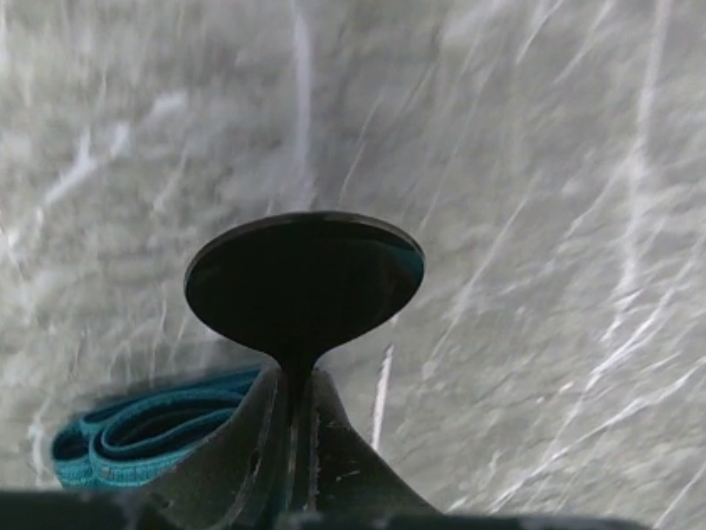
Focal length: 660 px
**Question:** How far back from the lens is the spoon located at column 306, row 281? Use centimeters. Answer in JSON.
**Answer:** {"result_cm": 11.7}

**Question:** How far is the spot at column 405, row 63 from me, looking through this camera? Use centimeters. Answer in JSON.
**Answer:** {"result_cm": 17.4}

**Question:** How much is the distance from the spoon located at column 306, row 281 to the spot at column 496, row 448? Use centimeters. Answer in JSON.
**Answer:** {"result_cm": 17.0}

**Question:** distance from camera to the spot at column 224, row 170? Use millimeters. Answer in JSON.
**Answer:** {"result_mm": 169}

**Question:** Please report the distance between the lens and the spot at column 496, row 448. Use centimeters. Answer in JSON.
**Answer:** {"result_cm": 25.8}

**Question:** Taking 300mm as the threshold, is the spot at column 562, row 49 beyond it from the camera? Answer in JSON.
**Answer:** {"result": false}

